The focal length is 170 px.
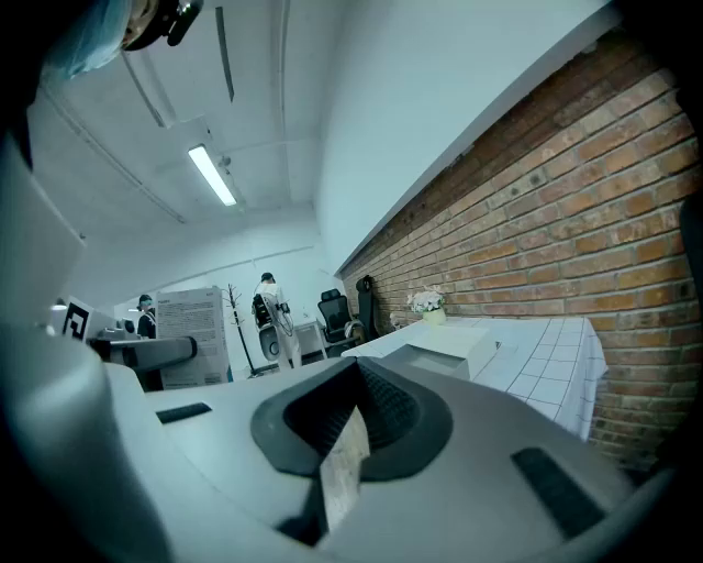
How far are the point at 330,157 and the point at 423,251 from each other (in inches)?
62.47

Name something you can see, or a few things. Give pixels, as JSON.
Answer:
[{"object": "thin pale slip", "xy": [343, 467]}]

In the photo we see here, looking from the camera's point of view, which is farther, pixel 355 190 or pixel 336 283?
pixel 336 283

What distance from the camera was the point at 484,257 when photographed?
22.86 inches

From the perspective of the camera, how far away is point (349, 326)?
1760mm

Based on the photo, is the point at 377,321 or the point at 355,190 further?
the point at 377,321

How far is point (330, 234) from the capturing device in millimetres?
2569

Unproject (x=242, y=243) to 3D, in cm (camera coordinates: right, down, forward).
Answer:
(-231.8, -71.2, 302.2)

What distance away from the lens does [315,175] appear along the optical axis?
256.4 cm

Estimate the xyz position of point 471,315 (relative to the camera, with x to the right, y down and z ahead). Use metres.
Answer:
(0.573, 0.181, 0.700)

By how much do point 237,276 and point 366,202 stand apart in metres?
3.033

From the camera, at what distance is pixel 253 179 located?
7.520ft

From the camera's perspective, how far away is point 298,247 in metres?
3.291

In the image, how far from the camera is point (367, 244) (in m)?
1.711

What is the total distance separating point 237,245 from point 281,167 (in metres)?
1.817

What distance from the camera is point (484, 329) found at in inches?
15.01

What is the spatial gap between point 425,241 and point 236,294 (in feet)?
11.184

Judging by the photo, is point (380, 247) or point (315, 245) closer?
point (380, 247)
